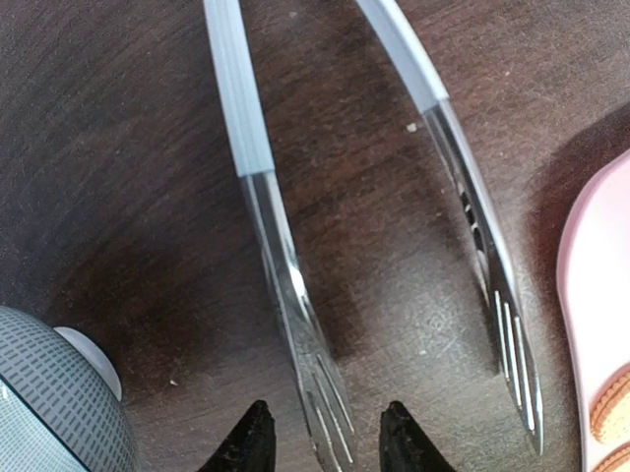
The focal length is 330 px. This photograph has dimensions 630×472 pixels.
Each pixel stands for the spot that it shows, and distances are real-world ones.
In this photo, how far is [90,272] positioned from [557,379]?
20.3 centimetres

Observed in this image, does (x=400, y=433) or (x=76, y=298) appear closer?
(x=400, y=433)

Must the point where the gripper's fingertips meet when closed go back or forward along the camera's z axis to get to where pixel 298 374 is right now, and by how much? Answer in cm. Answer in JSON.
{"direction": "forward", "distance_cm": 2.1}

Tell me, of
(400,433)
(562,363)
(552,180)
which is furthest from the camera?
(562,363)

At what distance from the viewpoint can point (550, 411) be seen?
122mm

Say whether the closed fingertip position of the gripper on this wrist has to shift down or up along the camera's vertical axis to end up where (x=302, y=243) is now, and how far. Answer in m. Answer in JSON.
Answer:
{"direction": "up", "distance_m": 0.054}

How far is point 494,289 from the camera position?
0.338 feet

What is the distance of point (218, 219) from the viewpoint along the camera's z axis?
10.0 cm

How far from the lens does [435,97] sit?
85mm

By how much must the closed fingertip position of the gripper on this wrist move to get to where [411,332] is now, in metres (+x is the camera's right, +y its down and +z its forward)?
(0.029, -0.023, 0.016)

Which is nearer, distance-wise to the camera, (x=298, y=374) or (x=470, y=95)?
(x=470, y=95)

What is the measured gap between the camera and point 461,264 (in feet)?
0.34

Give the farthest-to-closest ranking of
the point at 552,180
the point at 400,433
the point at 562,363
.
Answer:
the point at 562,363 > the point at 552,180 > the point at 400,433

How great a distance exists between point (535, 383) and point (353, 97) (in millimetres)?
134

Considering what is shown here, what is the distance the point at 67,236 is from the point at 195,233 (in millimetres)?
59

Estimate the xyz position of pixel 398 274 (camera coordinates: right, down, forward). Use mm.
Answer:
(24, 9, 104)

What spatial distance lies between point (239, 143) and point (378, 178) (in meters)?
0.04

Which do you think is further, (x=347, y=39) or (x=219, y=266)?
(x=219, y=266)

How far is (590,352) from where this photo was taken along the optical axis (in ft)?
0.35

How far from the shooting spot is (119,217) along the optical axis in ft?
0.33

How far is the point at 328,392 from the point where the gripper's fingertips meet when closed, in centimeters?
2.4

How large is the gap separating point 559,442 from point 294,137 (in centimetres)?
20.2

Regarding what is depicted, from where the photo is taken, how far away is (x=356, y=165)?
0.310ft

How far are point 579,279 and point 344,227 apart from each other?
9.1 centimetres

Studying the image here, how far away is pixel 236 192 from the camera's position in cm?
9.8

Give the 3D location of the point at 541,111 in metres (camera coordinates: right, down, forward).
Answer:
(0.072, -0.044, 0.087)

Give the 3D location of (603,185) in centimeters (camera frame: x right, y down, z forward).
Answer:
(9.4, -2.0, 8.3)
